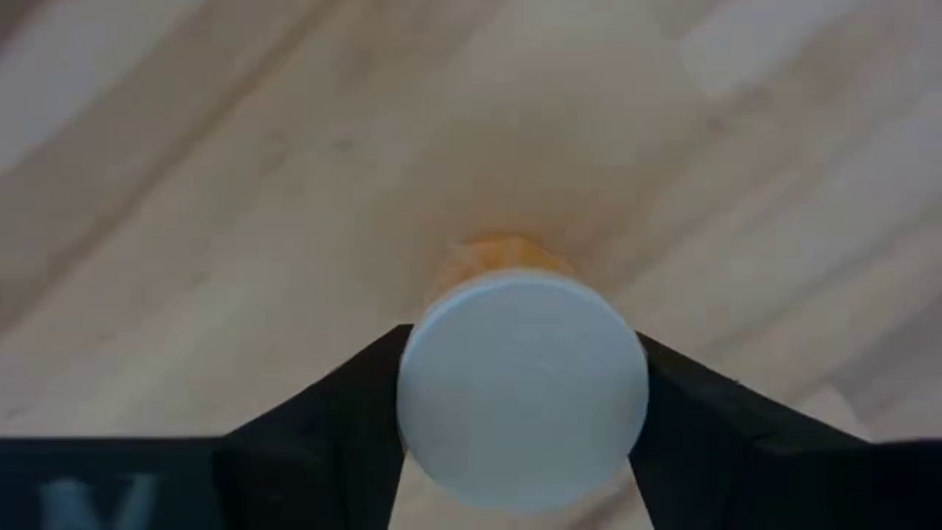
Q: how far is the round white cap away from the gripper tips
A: Something like 30mm.
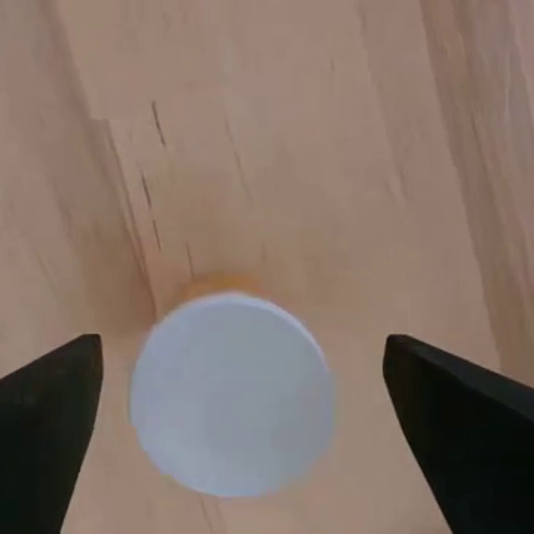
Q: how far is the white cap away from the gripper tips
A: Something like 12mm.
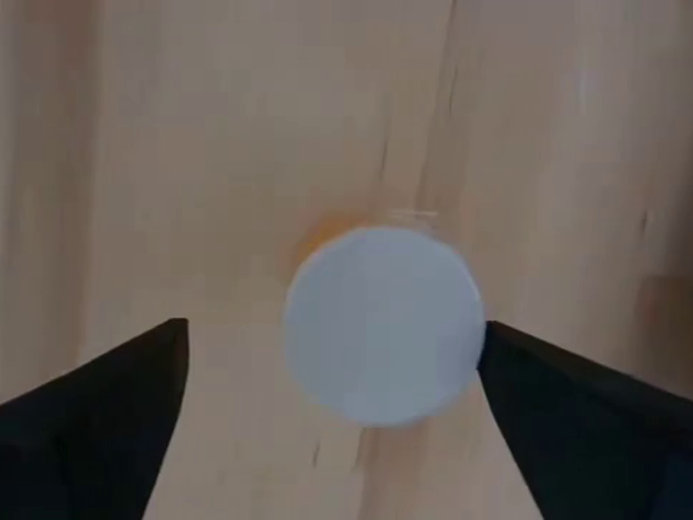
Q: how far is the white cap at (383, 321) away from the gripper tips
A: Something like 14mm.
